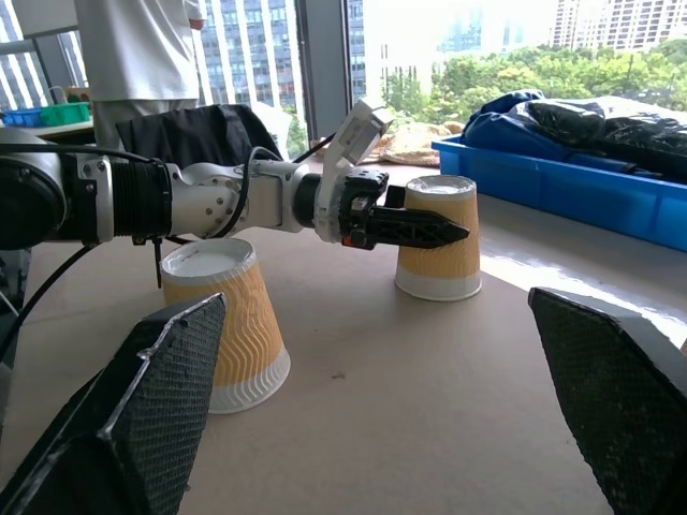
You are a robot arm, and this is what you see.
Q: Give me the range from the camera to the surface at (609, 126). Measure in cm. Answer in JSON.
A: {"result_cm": 44.6}
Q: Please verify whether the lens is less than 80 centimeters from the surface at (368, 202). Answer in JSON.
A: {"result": true}
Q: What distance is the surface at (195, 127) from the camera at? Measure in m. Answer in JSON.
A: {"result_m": 1.061}
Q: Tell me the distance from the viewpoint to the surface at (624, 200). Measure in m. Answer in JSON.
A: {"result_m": 0.406}
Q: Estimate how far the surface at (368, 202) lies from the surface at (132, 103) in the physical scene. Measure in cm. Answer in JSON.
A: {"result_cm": 119.5}
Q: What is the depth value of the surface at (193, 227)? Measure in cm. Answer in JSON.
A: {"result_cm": 33.5}
